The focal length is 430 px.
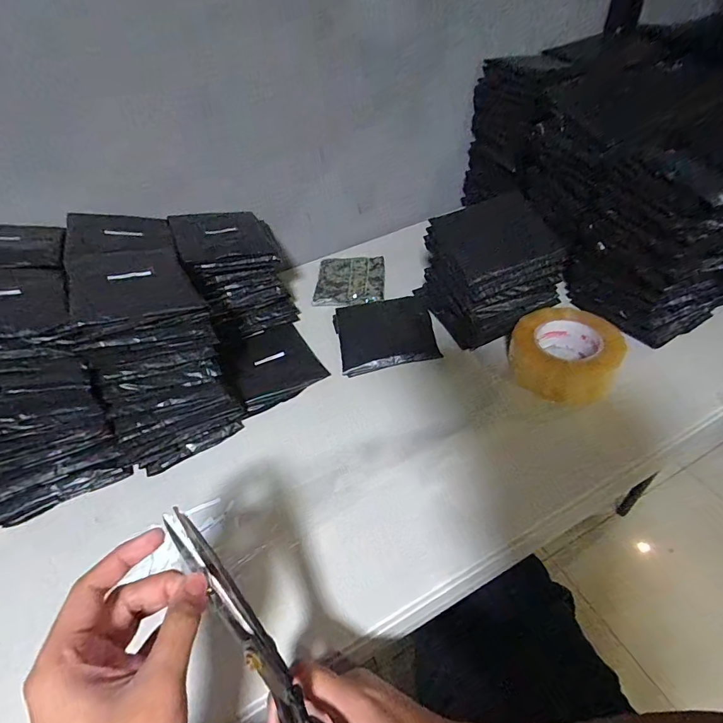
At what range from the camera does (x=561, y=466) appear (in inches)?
20.39

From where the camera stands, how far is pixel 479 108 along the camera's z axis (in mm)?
778

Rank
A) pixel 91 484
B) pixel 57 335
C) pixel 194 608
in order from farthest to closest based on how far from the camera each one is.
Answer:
pixel 91 484
pixel 57 335
pixel 194 608

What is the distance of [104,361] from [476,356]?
0.469 meters

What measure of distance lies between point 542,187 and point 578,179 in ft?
0.219

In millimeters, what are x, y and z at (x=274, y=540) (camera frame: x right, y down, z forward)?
(-91, 188, 450)

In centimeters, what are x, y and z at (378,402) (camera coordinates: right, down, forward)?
(2.4, 5.7, 59.6)

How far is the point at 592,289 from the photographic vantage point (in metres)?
0.641

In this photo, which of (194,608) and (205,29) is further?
(205,29)

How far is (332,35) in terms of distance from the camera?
25.61 inches

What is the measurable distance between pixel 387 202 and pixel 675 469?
44.52 inches

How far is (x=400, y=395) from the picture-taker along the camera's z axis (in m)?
0.589

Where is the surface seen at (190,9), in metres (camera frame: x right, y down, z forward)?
(-0.223, -0.461, 0.562)

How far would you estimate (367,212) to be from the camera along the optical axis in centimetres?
83.5

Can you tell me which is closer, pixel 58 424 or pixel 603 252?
pixel 58 424

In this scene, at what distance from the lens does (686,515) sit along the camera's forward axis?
110.8cm

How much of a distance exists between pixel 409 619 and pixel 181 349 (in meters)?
0.372

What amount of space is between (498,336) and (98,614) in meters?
0.533

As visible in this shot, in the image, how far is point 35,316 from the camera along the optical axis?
1.375 feet

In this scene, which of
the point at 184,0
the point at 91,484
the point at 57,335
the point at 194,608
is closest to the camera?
the point at 194,608

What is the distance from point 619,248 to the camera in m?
0.579

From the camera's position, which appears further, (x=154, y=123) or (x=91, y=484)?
(x=154, y=123)

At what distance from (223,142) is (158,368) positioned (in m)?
0.387
